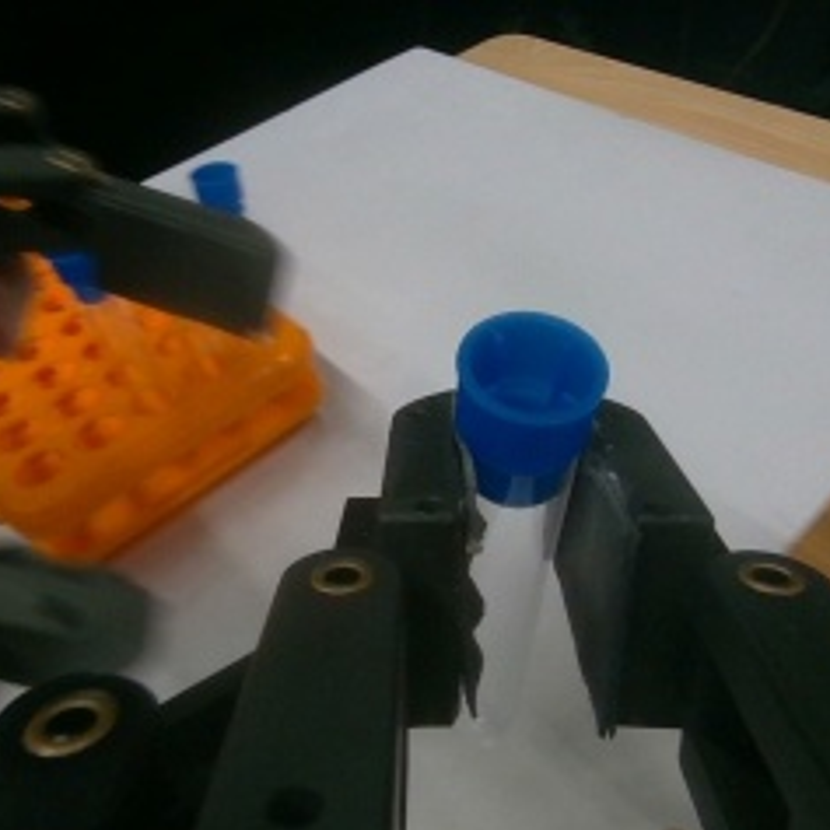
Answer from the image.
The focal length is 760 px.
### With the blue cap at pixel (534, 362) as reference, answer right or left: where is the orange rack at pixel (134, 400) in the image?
left

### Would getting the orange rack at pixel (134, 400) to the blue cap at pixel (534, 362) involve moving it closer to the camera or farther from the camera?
closer

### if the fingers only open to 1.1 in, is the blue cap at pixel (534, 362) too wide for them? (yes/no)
no

